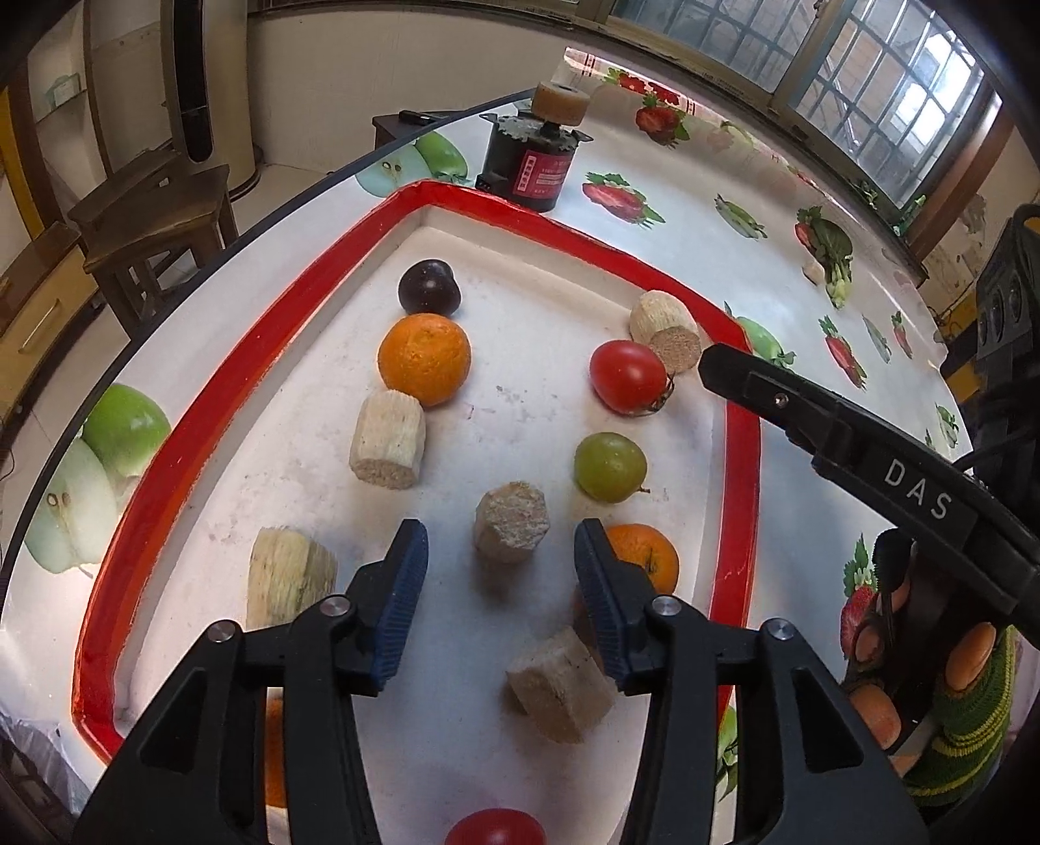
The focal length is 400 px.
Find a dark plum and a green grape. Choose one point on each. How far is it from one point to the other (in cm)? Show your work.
Dark plum: at (428, 288), depth ~ 16.0 cm
Green grape: at (608, 461), depth ~ 13.9 cm
Gap in the image plane ~ 9.9 cm
Depth gap = 16.0 - 13.9 = 2.1 cm
Total distance = sqrt(gap in the image plane**2 + depth gap**2) = sqrt(9.9**2 + 2.1**2) = 10.1 cm
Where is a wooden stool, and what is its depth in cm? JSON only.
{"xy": [200, 224], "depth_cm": 57.5}
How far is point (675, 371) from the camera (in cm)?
19.2
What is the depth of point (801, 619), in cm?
14.9
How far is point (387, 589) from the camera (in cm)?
8.5
